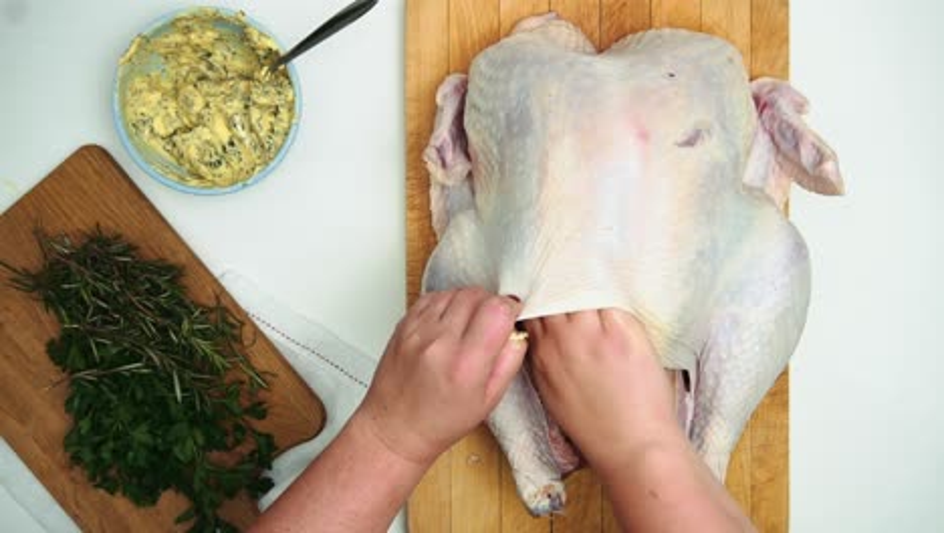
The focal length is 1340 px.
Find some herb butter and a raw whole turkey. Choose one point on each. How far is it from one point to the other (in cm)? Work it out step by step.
Herb butter: pixel (206, 97), depth ≈ 104.7 cm
Raw whole turkey: pixel (630, 217), depth ≈ 93.9 cm
Gap in the image plane ≈ 33.4 cm
Depth gap = 104.7 - 93.9 = 10.8 cm
Total distance = √(gap in the image plane² + depth gap²) = √(33.4² + 10.8²) = 35.1 cm
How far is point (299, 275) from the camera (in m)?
1.155
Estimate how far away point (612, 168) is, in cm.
93.8
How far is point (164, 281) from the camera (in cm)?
109.2
